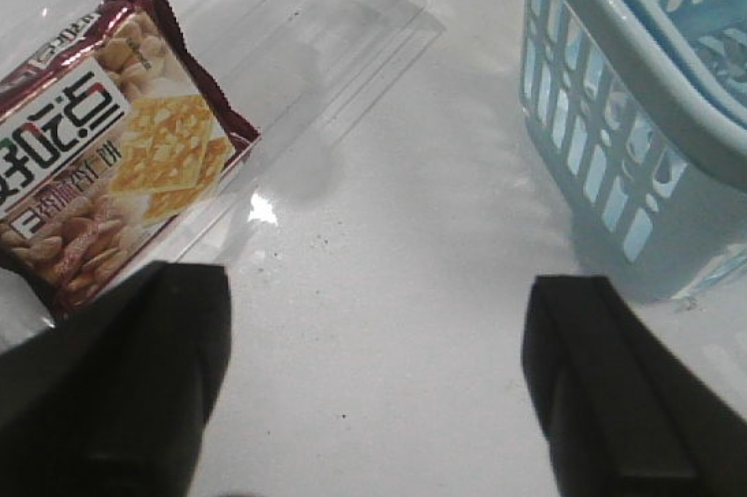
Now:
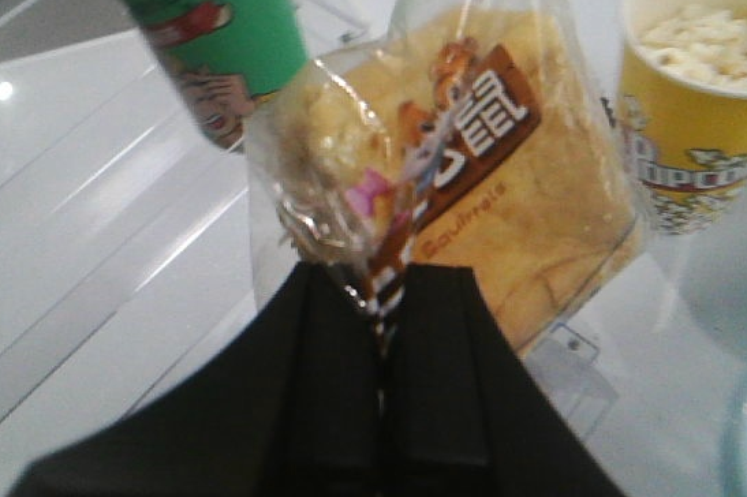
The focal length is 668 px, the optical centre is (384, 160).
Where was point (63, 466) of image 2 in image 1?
on the gripper
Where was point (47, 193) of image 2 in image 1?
out of view
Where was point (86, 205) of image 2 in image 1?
out of view
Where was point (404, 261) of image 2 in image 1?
out of view
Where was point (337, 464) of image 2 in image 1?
out of view
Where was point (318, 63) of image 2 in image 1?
out of view
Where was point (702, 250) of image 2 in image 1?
out of view
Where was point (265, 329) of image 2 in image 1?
on the gripper
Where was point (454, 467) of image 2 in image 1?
out of view
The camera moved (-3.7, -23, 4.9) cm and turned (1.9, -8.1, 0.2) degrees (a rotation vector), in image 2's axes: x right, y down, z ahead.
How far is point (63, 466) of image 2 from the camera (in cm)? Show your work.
Same point in image 1: it moves with the camera, so can't triangulate
Depth ≈ 6.3 cm
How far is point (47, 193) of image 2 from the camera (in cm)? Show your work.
Same point in image 1: out of view, so can't triangulate
Depth ≈ 59.7 cm
